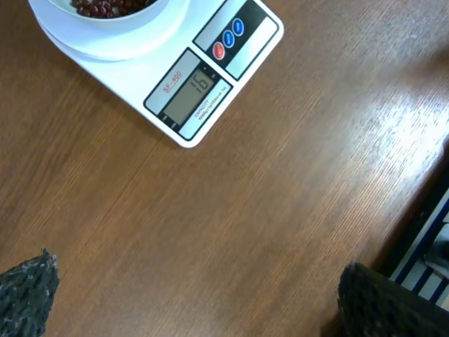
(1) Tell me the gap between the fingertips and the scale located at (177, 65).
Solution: The distance separating the scale from the fingertips is 0.224 meters.
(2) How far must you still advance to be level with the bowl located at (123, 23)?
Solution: Along the tool axis, the bowl sits beyond the tool tip by 0.184 meters.
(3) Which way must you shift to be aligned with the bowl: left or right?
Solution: To reach the bowl, the hand has to go left.
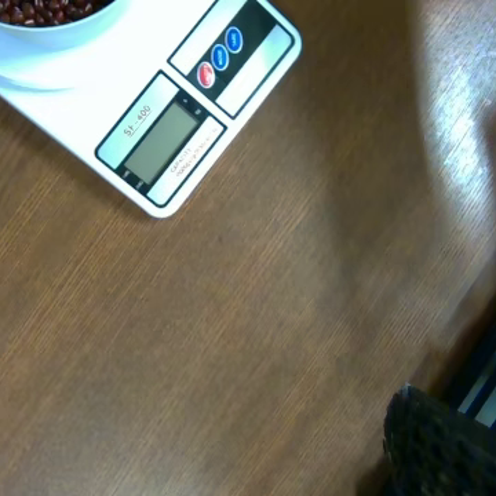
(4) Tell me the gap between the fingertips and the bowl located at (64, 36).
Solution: The distance separating the bowl from the fingertips is 0.209 meters.
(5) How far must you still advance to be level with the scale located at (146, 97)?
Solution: Along the tool axis, the scale sits beyond the tool tip by 0.219 meters.
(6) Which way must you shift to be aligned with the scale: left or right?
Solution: To reach the scale, the hand has to go left.
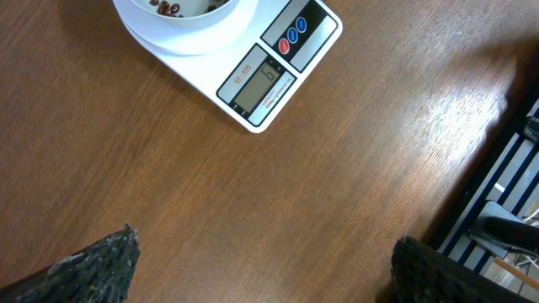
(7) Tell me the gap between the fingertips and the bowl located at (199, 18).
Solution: The distance separating the bowl from the fingertips is 0.191 meters.
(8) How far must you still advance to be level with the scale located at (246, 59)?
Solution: Along the tool axis, the scale sits beyond the tool tip by 0.219 meters.
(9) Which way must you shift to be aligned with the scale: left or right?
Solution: To reach the scale, the hand has to go left.
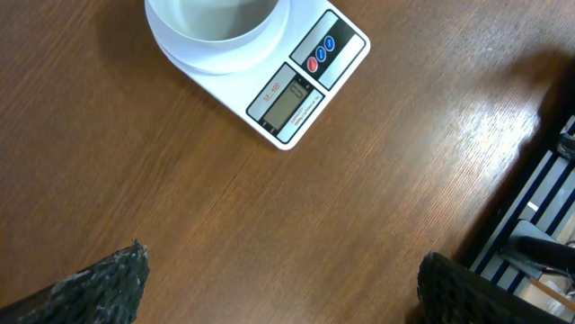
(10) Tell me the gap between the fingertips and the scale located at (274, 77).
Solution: The distance separating the scale from the fingertips is 0.240 meters.
